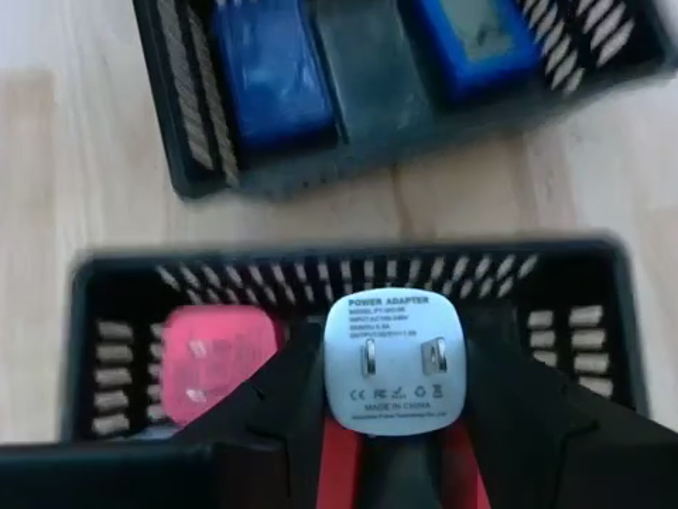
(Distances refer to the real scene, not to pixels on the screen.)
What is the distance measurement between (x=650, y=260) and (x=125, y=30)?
242mm

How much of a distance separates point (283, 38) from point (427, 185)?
0.081 m

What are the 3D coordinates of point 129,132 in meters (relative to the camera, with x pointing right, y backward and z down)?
(-0.089, -0.195, -0.052)

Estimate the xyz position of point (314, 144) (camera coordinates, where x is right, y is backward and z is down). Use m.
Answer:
(-0.010, -0.181, -0.043)

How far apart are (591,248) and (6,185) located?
0.727 feet

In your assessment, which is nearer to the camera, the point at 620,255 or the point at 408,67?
the point at 620,255

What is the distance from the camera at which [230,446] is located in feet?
0.136

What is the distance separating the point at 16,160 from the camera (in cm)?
19.5

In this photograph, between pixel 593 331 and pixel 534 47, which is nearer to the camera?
pixel 593 331

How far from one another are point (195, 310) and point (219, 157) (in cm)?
5.3

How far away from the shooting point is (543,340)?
0.155 metres

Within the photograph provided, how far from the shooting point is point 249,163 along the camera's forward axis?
178mm

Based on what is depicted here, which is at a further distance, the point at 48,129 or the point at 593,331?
the point at 48,129

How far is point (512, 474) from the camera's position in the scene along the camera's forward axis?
2.95 inches

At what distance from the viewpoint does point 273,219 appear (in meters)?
0.185

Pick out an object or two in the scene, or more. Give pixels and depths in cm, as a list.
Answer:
- black tray (568, 283): 13.9 cm
- silvery-white power adapter (394, 328): 10.1 cm

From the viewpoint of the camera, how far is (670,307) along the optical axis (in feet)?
0.567

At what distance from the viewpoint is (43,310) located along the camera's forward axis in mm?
182
